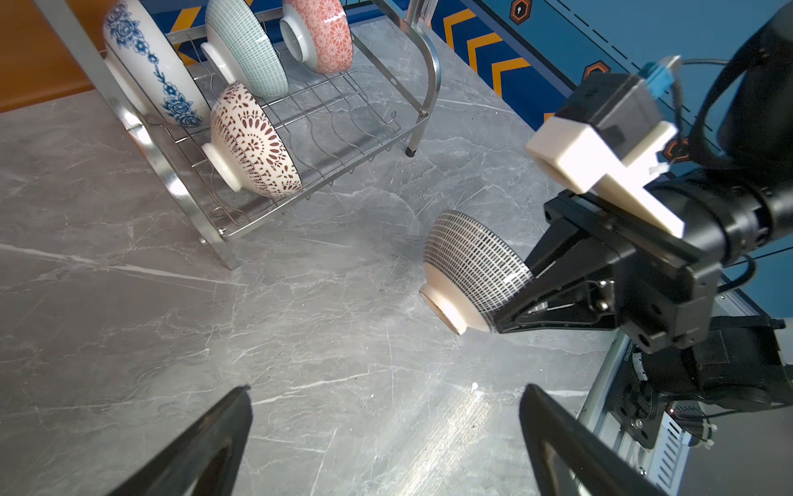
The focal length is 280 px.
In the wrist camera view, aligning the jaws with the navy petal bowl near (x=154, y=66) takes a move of twenty-one centimetres to the left and eleven centimetres up.
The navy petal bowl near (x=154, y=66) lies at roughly twenty-five centimetres from the camera.
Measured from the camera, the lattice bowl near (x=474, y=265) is twenty centimetres away.
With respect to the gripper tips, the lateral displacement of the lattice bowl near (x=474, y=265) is six centimetres to the right.
